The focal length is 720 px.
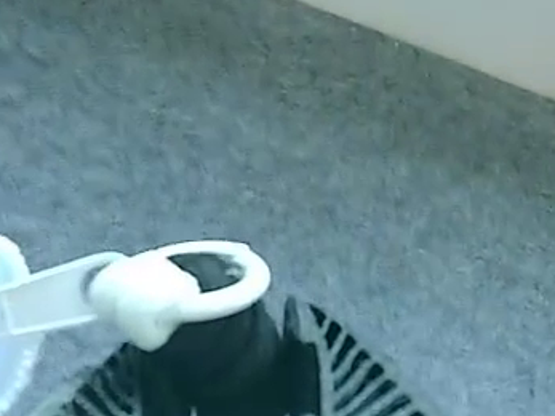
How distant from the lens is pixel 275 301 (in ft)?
1.092

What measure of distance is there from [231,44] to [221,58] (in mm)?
14

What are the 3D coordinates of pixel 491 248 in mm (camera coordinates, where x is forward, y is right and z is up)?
(392, 117, -22)

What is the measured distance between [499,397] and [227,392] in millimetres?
277

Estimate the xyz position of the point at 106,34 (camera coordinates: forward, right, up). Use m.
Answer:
(0.387, -0.092, 0.093)

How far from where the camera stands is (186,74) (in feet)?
1.278

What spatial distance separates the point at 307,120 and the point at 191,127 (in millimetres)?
68

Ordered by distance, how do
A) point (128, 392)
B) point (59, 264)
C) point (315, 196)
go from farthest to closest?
point (315, 196)
point (59, 264)
point (128, 392)

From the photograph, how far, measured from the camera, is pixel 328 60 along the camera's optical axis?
43.0cm

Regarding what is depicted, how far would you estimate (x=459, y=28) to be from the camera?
0.486m

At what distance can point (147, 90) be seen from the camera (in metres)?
0.375

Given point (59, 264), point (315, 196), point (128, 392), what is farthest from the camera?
point (315, 196)

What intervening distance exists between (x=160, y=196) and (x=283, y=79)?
0.112 m

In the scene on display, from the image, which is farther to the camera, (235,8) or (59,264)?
(235,8)

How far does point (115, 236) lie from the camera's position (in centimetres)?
32.6

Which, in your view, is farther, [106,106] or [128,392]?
[106,106]

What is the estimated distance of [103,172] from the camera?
34.1cm

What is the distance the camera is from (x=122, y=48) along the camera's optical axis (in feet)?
1.261

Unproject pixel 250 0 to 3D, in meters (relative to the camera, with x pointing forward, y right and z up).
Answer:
(0.436, -0.017, 0.126)

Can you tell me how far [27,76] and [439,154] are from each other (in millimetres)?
227

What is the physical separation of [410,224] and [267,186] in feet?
0.262

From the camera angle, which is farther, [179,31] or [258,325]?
[179,31]

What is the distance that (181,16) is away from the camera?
0.411 m
